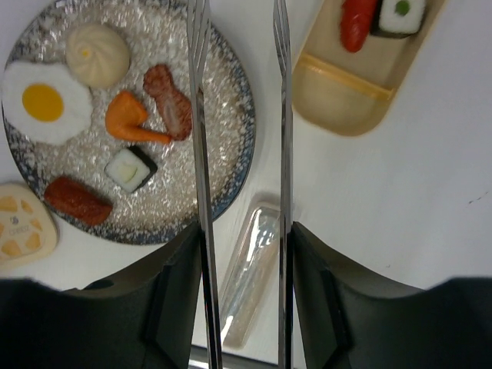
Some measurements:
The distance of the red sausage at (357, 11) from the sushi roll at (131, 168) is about 0.270 m.
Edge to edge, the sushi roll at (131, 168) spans 0.042 m.
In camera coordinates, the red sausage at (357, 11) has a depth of 0.271 m.
